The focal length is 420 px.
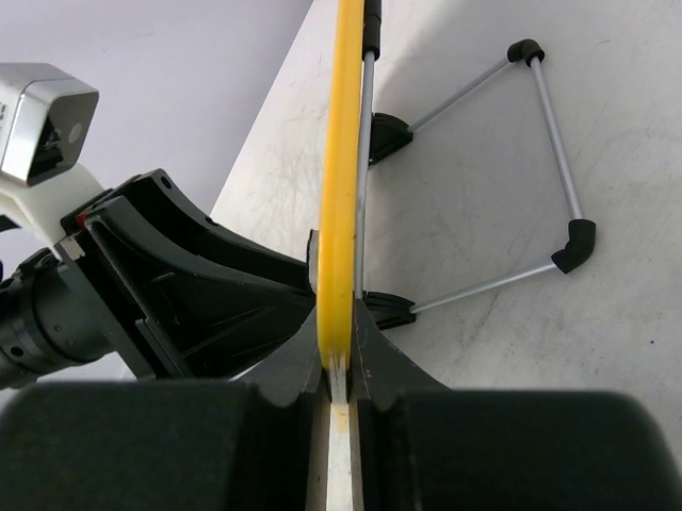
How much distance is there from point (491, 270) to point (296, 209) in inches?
10.69

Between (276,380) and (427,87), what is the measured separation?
0.311 meters

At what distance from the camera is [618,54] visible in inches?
8.15

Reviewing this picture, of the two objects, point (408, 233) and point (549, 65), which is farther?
point (408, 233)

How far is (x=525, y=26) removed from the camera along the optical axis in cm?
26.6

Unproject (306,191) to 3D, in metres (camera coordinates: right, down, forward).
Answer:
(-0.039, -0.076, 0.452)

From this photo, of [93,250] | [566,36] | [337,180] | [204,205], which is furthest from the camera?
[204,205]

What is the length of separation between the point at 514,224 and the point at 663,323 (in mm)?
86

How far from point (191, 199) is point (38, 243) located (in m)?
0.250

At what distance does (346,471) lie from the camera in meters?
0.264

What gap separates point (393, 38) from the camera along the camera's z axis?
40.6 cm

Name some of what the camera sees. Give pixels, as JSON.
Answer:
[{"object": "wire stand", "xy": [561, 159]}]

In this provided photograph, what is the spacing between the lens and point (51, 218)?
17.3 cm

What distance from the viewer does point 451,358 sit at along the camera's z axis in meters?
0.227

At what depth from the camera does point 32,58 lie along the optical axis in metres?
0.592

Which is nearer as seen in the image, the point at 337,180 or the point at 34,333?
the point at 337,180

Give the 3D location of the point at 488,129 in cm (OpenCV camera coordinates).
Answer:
(9.3, -8.3, 26.2)

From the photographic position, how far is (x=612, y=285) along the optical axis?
17.4 centimetres
